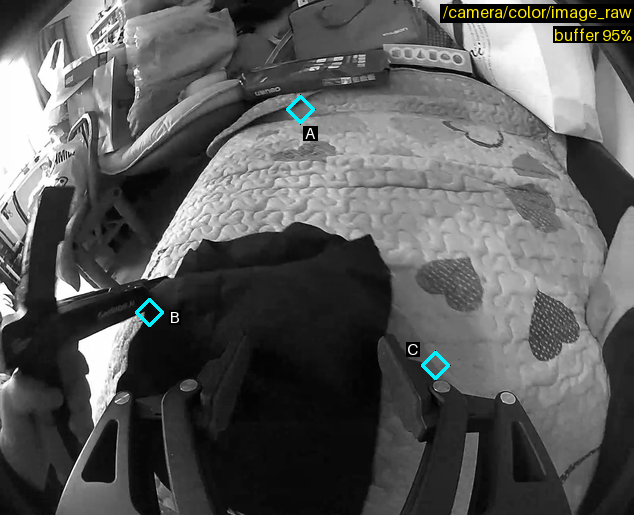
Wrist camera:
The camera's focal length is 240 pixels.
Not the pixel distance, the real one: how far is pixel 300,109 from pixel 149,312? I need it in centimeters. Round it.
48 centimetres.
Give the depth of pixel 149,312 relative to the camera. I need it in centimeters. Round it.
14 centimetres.
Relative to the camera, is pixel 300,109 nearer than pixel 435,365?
No.
